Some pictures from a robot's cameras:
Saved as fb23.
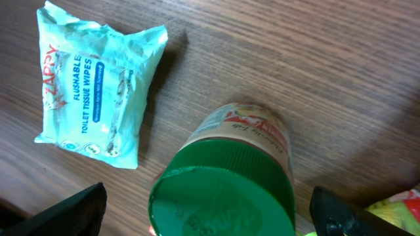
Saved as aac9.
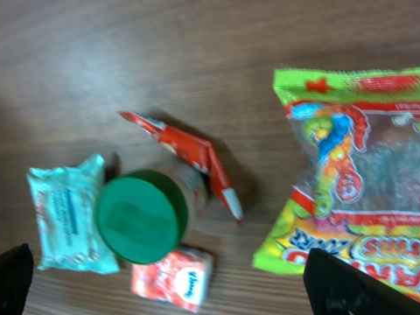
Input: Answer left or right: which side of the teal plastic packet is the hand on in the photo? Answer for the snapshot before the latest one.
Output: Right.
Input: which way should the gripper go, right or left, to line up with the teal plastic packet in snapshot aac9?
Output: Left.
